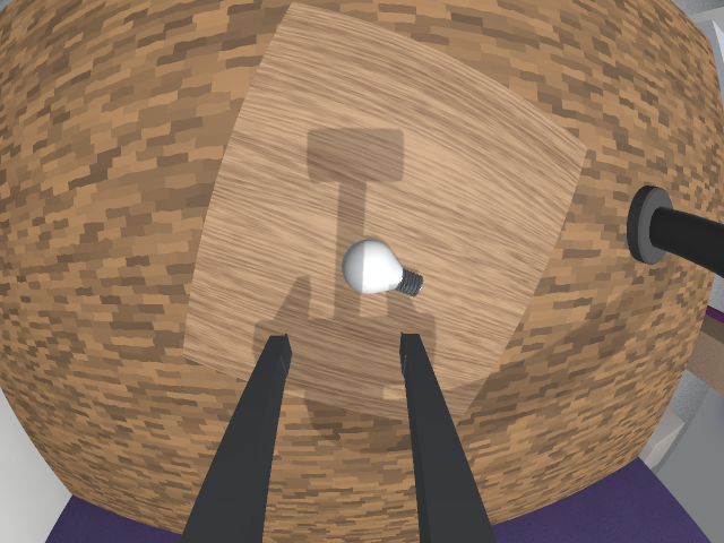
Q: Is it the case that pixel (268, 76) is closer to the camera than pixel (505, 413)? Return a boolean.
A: true
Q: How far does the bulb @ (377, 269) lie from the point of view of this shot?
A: About 0.191 metres from the camera.
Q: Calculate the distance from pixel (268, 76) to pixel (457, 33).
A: I get 0.151 metres.
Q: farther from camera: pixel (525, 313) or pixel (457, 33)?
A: That's pixel (525, 313).
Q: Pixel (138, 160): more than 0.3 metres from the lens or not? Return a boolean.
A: false
